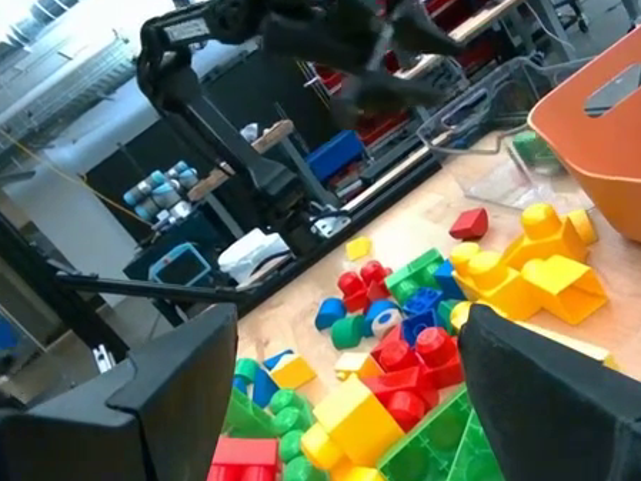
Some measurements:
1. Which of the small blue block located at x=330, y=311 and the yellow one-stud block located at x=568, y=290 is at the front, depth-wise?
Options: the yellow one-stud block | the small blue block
the yellow one-stud block
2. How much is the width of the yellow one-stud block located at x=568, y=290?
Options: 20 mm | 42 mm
42 mm
